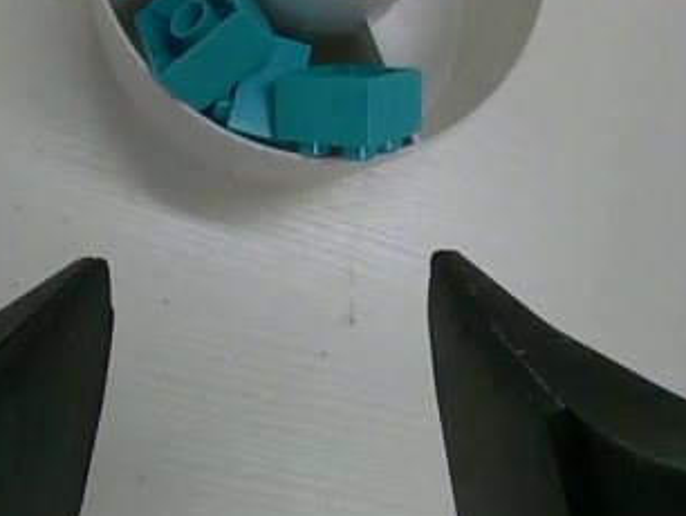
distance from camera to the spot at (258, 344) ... 14 inches
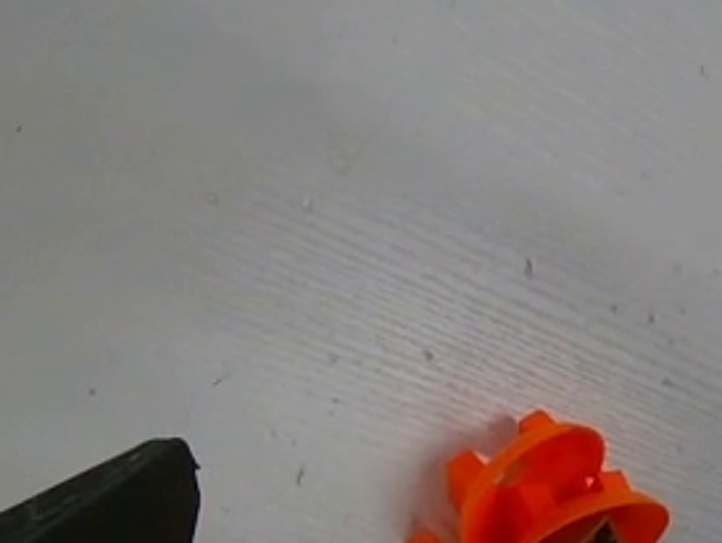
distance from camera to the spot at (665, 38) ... 13 inches
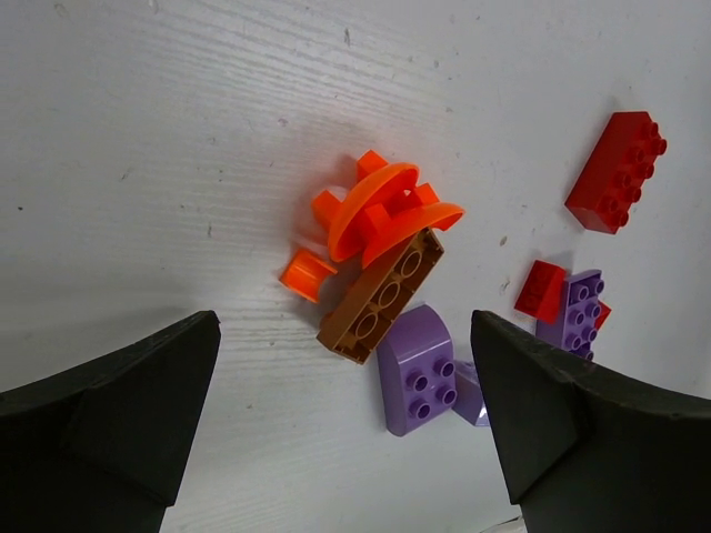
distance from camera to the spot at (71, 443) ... 3 inches
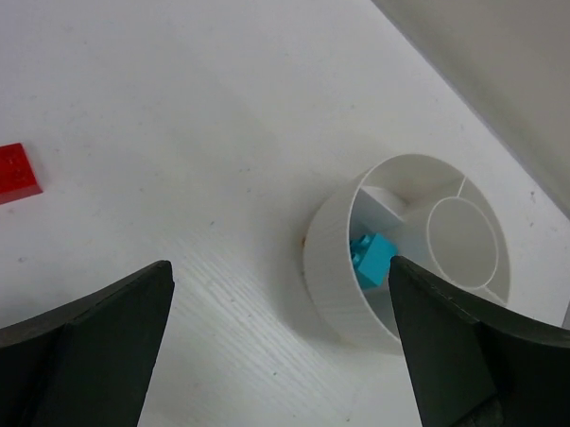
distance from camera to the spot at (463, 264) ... 10 inches
